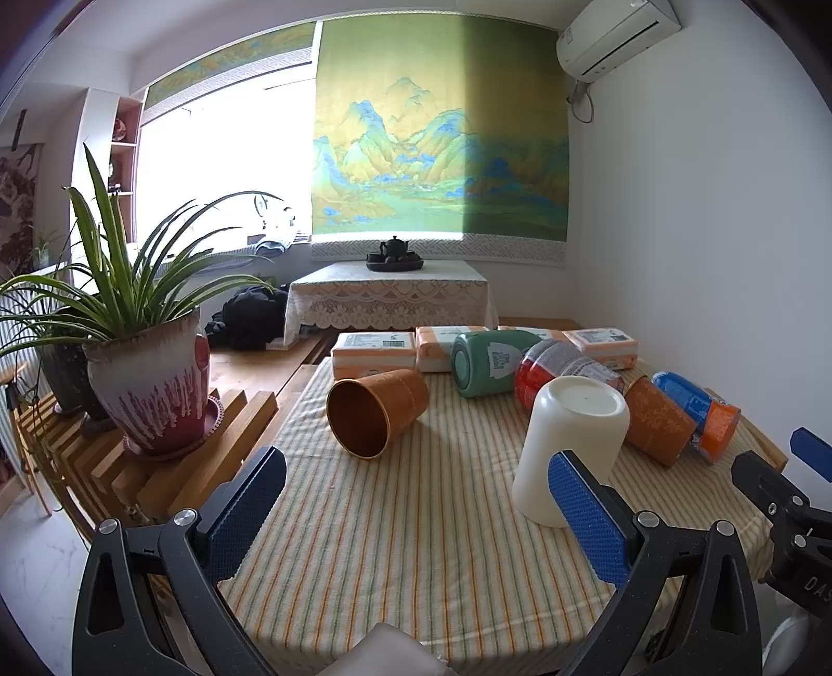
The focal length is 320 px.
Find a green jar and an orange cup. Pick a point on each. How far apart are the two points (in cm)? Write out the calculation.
Green jar: at (483, 358), depth ≈ 34.8 cm
Orange cup: at (397, 400), depth ≈ 27.4 cm
Gap across the image ≈ 9.7 cm
Depth gap = 34.8 - 27.4 = 7.4 cm
Straight-line distance = √(gap across the image² + depth gap²) = √(9.7² + 7.4²) = 12.2 cm
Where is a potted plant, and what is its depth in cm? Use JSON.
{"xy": [154, 416], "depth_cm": 23.5}
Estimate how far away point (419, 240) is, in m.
1.684
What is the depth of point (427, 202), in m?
1.602
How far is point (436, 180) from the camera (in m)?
1.552
